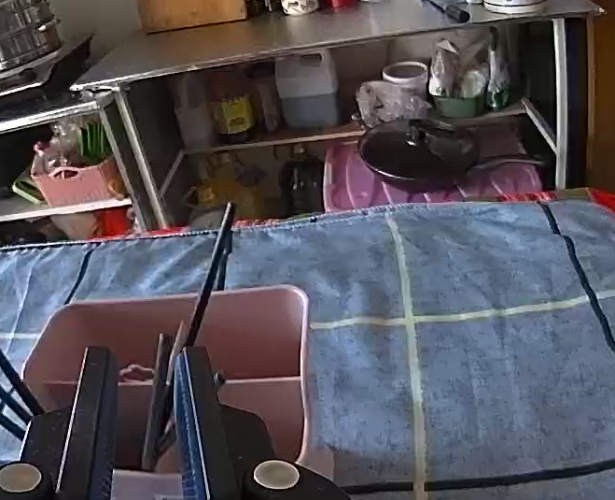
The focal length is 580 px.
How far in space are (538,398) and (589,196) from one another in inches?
11.25

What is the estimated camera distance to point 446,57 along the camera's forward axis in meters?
1.412

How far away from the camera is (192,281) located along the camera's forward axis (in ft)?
1.784

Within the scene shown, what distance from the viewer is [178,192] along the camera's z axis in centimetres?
153.8

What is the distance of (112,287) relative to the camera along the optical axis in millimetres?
556

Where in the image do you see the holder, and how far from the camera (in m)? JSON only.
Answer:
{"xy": [238, 341], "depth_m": 0.316}

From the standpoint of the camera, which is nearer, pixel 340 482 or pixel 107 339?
pixel 107 339

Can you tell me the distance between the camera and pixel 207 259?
57.1cm

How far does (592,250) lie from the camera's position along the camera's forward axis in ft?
1.595

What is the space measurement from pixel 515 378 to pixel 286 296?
0.202 meters

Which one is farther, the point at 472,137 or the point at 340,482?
the point at 472,137

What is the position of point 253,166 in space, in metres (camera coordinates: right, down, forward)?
(-0.159, -0.247, 1.704)

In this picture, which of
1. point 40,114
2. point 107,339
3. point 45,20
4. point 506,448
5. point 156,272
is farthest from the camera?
point 45,20

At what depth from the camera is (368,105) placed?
1.513 m

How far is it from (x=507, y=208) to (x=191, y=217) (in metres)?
1.165

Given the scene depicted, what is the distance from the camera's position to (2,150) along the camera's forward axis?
141.2 cm

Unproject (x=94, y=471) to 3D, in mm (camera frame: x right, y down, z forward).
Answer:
(-31, 35, 81)

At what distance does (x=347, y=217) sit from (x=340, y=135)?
984mm
